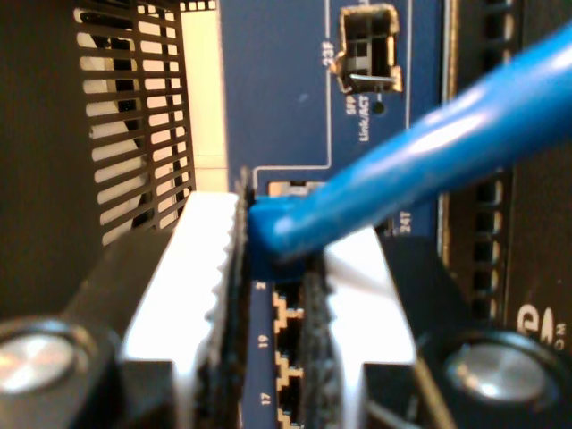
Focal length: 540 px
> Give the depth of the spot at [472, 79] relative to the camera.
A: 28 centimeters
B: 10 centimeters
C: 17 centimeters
B
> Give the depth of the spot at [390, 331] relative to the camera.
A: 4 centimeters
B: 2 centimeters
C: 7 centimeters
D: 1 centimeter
C
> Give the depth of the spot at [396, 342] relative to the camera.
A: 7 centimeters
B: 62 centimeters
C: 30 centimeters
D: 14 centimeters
A
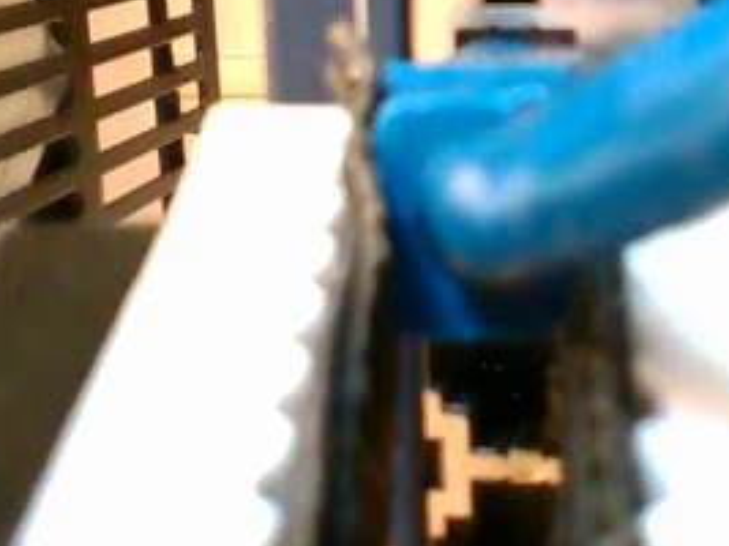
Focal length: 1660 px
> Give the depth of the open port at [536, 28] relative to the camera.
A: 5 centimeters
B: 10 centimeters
B
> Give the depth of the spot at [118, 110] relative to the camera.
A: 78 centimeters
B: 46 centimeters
B
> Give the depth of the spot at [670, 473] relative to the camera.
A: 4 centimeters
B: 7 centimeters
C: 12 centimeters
B
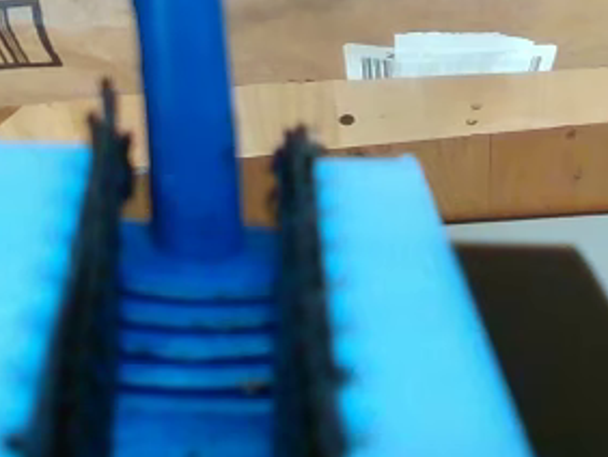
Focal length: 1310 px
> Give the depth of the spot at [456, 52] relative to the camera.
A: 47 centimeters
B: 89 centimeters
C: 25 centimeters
A
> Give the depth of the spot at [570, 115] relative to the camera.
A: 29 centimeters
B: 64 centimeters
B
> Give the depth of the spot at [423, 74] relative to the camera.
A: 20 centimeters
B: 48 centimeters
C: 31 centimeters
B
